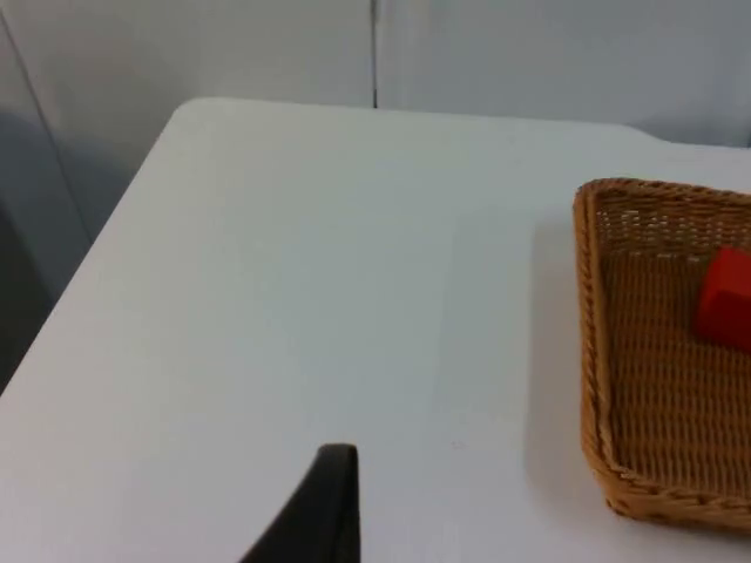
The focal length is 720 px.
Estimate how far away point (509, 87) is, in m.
0.741
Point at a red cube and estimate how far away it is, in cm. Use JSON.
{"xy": [728, 299], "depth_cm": 49.7}
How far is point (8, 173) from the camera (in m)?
0.860
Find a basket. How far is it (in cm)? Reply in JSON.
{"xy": [593, 340], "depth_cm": 46.4}
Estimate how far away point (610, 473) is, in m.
0.397
